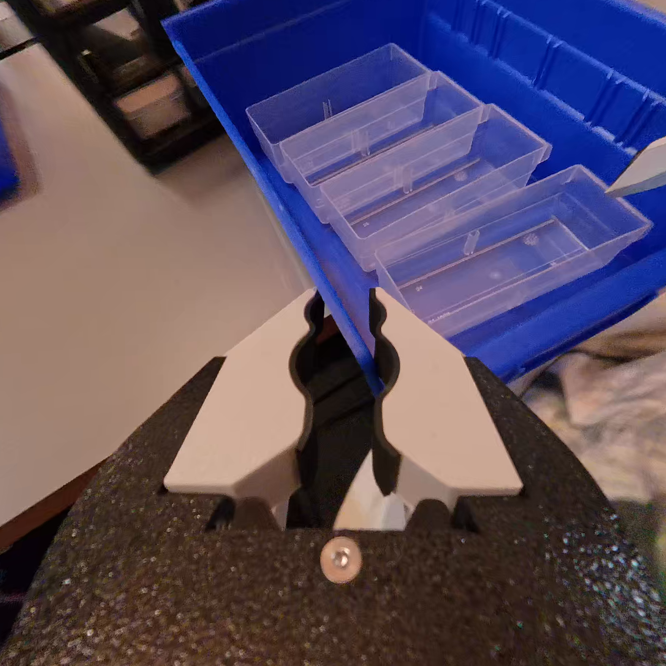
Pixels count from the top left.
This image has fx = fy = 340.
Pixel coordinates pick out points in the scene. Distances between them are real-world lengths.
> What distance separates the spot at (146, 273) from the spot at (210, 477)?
26.1 centimeters
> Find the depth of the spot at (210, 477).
6.7 centimeters
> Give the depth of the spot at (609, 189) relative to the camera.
16.8 centimeters
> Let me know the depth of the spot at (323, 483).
25.0 centimeters
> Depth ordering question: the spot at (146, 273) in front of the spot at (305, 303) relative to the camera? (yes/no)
No
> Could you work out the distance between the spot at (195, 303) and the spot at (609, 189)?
26.8 centimeters
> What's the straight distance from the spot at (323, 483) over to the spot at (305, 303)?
17.7 centimeters
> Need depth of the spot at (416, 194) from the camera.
25.5 centimeters
